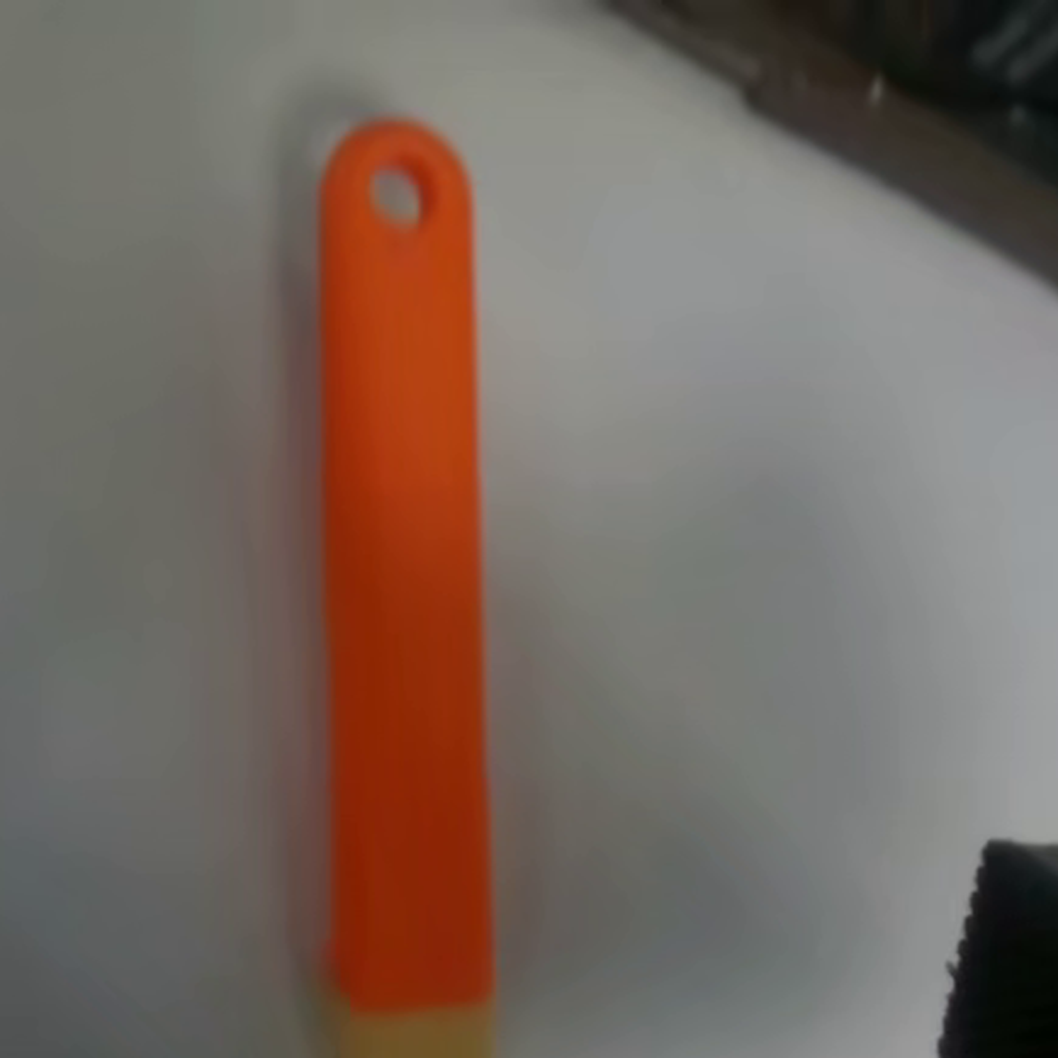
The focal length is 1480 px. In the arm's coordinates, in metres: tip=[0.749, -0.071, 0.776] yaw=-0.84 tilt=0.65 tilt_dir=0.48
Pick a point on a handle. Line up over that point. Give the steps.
Handle: at (404, 587)
Going straight down, the gripper lands at: (350, 951)
Offset right in the picture ≈ 0.004 m
Offset up in the picture ≈ 0.033 m
Picture right, in the arm's axes = (cos(yaw), sin(yaw)) = (cos(-0.84), sin(-0.84)) = (0.667, -0.745)
Picture up, in the arm's axes = (-sin(yaw), cos(yaw)) = (0.745, 0.667)
Move = offset right · picture right + offset up · picture up = 0.004 · (0.667, -0.745) + 0.033 · (0.745, 0.667) = (0.027, 0.019) m
Target = tip + move = (0.749, -0.071) + (0.027, 0.019) = (0.776, -0.052) m
Distance to move = √(0.027² + 0.019²) = 0.033 m
Lined up before the move (within 0.02 m)? 0.033 ≥ 0.02, so no
